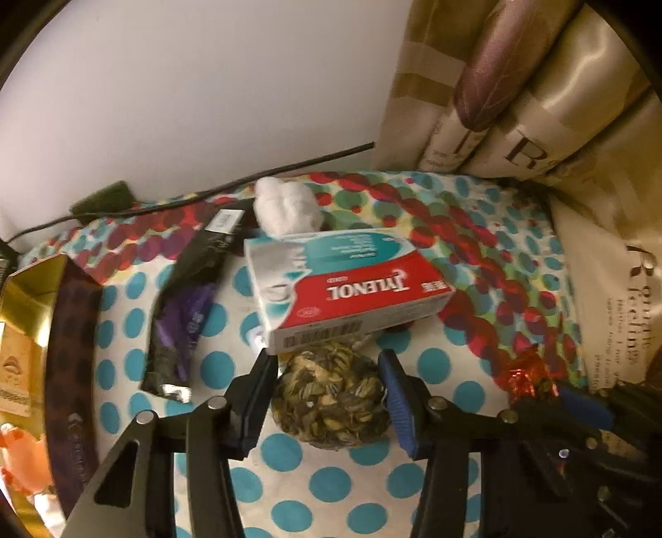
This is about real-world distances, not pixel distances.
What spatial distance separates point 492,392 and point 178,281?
21.8cm

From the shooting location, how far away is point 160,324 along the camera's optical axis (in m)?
0.124

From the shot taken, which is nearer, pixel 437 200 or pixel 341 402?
pixel 341 402

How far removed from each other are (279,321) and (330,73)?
19.2 centimetres

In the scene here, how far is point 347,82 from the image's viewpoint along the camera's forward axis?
160 millimetres

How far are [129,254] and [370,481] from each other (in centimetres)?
25.5

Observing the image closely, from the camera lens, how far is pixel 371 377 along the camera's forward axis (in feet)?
0.337

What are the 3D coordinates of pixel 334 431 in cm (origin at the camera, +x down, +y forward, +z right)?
(6.1, 9.3, 0.3)

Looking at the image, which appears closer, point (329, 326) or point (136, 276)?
point (329, 326)

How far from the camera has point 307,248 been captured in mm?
139

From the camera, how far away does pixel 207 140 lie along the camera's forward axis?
18.3 centimetres

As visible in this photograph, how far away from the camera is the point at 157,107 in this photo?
0.139 m

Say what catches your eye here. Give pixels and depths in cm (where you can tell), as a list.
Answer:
- black cable (207, 192)
- white cotton wad (286, 207): 15.8 cm
- open gold-lined box (33, 315)

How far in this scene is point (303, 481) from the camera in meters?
0.113

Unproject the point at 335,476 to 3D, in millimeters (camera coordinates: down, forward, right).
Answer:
(109, 115, 5)

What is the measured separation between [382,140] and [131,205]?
10.66 inches

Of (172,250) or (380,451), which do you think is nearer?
(380,451)

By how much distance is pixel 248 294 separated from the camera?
16.6 cm
